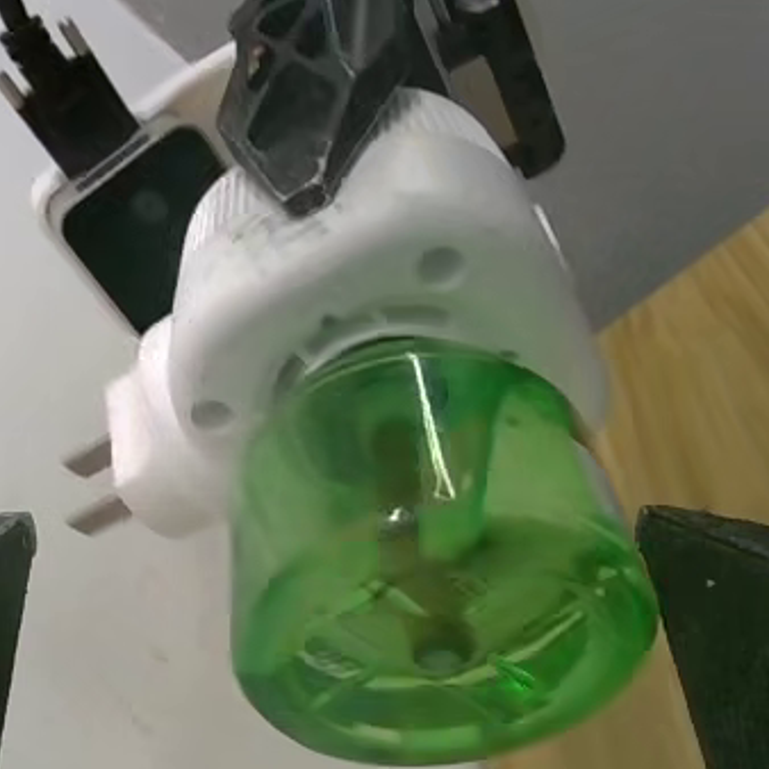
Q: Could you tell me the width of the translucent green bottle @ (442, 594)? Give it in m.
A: 0.044m
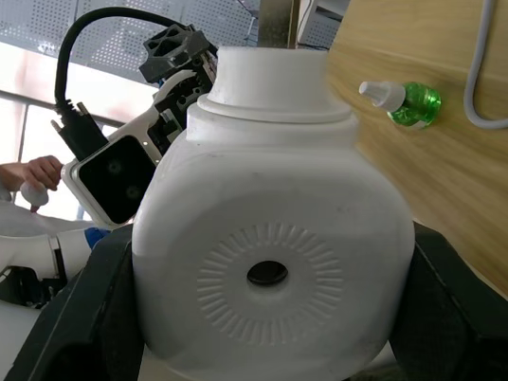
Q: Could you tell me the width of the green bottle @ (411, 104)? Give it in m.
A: 0.039m
